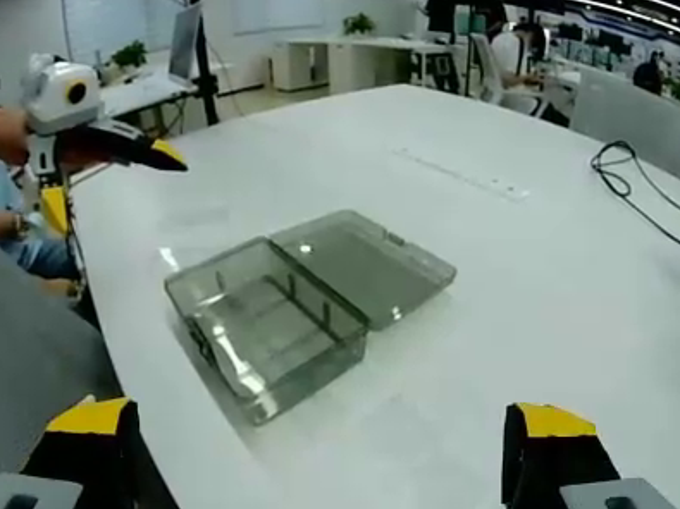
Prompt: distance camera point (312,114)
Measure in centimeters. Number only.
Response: 92.9

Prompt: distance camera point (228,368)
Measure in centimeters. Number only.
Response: 28.9

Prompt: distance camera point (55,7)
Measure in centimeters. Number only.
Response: 275.3

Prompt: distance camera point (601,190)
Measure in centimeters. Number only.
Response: 57.0

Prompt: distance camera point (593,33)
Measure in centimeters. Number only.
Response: 427.4

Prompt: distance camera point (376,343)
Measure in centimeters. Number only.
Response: 31.5

